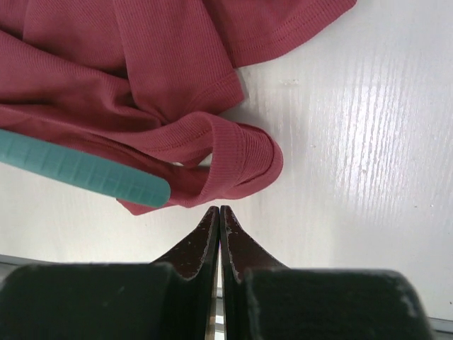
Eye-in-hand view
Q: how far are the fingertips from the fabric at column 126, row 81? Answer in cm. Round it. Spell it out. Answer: eleven centimetres
